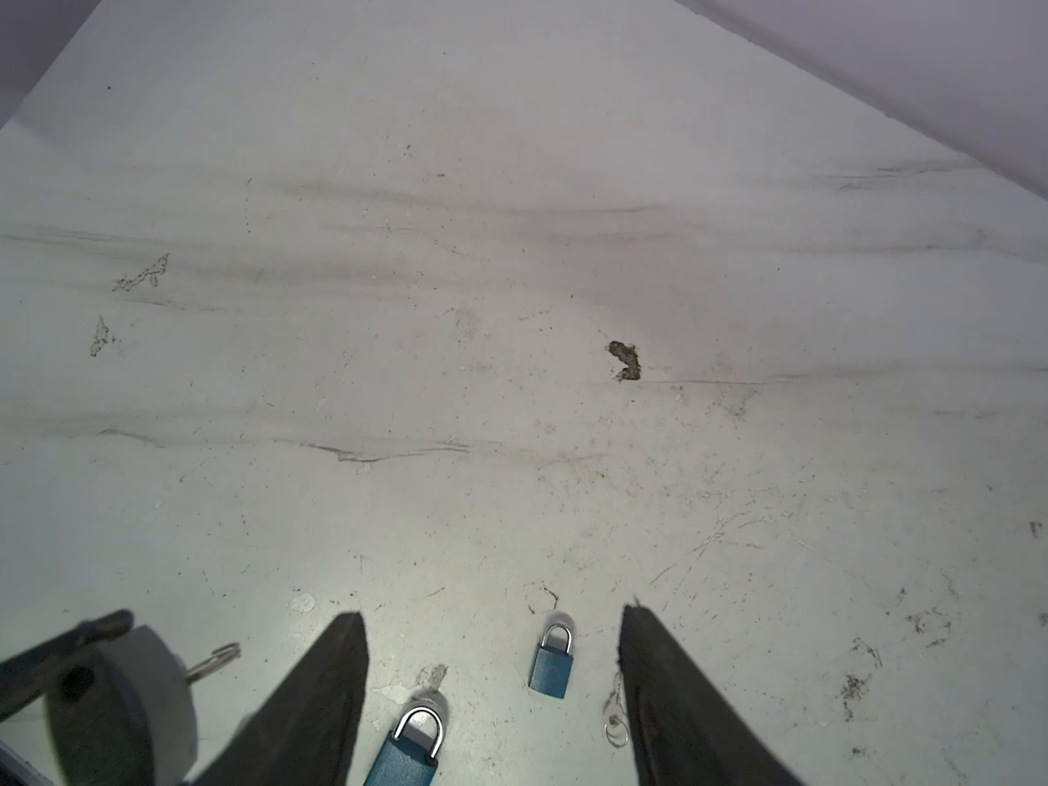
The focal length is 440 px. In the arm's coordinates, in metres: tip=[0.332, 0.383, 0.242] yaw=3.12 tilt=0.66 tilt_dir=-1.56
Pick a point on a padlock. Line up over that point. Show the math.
Padlock: at (551, 667)
Going straight down, the gripper lands at: (494, 519)
Error right in the picture ≈ 0.036 m
Error up in the picture ≈ -0.087 m
Picture right, in the arm's axes = (cos(yaw), sin(yaw)) = (cos(3.12), sin(3.12)) = (-1.000, 0.022)
Picture up, in the arm's axes = (-sin(yaw), cos(yaw)) = (-0.022, -1.000)
Move = error right × picture right + error up × picture up = 0.036 × (-1.000, 0.022) + (-0.087) × (-0.022, -1.000) = (-0.034, 0.088) m
New position = tip + move = (0.332, 0.383) + (-0.034, 0.088) = (0.298, 0.471) m
Distance to move = √((-0.034)² + 0.088²) = 0.094 m
Already lined up (within 0.02 m)? 0.094 ≥ 0.02, so no
